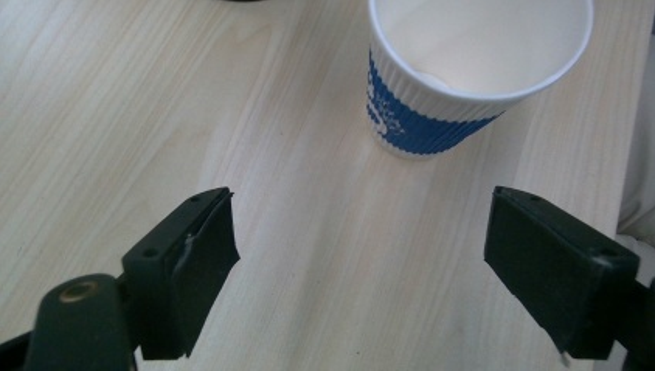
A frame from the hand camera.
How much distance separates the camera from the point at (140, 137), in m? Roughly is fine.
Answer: 0.20 m
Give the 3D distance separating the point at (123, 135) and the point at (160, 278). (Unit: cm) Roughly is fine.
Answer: 17 cm
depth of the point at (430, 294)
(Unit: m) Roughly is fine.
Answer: 0.18 m
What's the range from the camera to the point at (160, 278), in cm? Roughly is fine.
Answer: 6 cm
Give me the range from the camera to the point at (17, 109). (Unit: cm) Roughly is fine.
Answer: 20 cm
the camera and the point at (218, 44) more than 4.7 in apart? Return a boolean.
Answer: true
